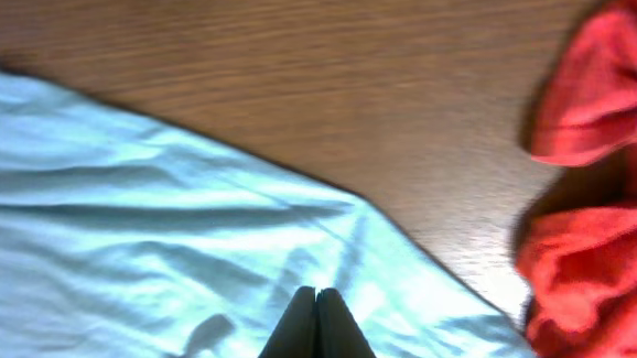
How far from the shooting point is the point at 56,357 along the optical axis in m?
0.251

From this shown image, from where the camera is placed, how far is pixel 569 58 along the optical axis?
16.8 cm

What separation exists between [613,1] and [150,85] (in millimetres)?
231

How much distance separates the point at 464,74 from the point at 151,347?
0.845 feet

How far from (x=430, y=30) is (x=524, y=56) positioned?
48 millimetres

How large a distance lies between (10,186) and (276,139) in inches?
6.55

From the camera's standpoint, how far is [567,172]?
0.188 m

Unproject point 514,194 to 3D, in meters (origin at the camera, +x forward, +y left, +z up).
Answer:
(0.194, -0.106, -0.008)

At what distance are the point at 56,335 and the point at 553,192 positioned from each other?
329 millimetres

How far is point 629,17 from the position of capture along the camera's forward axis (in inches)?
6.17

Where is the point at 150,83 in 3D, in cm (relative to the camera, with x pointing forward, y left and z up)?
(19.3, 9.1, 5.2)

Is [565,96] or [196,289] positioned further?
[196,289]

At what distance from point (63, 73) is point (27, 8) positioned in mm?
36

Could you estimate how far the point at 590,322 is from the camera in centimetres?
19.2

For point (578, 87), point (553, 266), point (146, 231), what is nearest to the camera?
point (578, 87)

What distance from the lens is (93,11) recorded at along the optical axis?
18.4 cm

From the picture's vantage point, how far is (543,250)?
0.188 meters

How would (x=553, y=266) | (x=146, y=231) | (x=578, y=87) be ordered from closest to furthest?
(x=578, y=87), (x=553, y=266), (x=146, y=231)

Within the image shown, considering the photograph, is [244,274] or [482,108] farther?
[244,274]

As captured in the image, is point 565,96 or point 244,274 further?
point 244,274

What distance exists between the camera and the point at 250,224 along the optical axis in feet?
0.685

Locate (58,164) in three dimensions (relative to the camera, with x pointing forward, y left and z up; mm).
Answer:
(207, 152, 8)

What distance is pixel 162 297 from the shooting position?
228 mm
